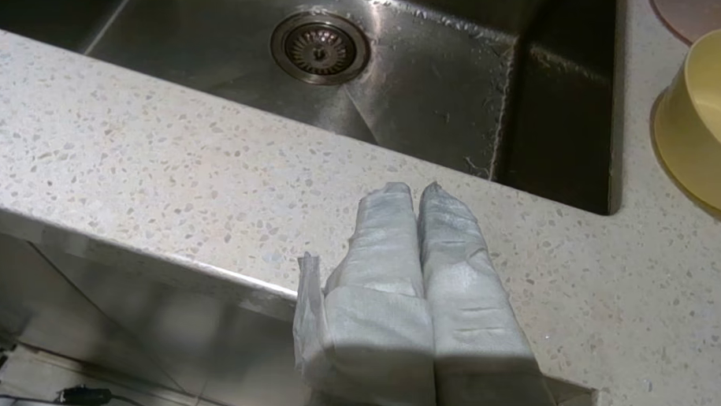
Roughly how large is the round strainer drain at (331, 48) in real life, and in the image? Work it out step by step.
Real span ≈ 11.4 cm
Edge pixels: (271, 48), (367, 48)
Span in the image = 367 - 271 = 96 px
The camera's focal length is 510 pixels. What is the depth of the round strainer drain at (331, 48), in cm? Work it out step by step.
Distance = focal length * real span / span in the image = 510 * 11.4 / 96 = 60.6 cm
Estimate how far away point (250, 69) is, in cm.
57.4
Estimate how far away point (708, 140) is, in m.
0.266
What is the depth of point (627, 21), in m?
0.364
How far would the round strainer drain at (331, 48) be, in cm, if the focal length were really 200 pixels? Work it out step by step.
Distance = focal length * real span / span in the image = 200 * 11.4 / 96 = 23.8 cm
